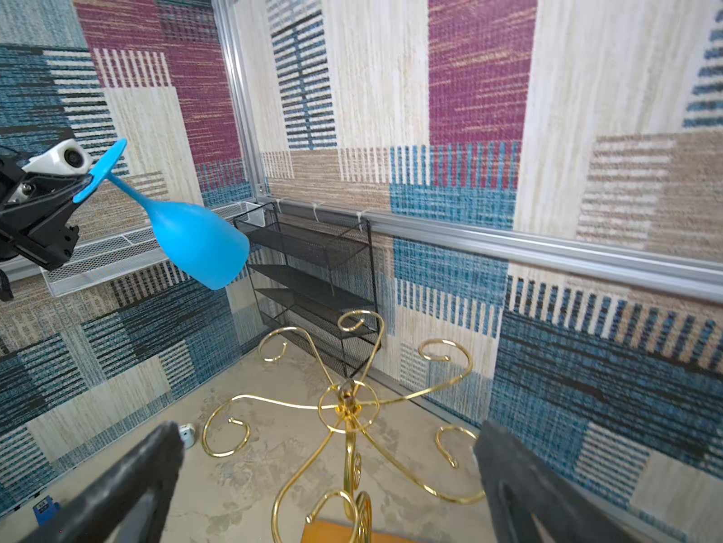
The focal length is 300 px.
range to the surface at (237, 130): 30in.
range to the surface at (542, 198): 18in.
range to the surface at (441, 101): 18in.
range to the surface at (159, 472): 3in.
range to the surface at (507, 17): 15in.
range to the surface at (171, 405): 30in.
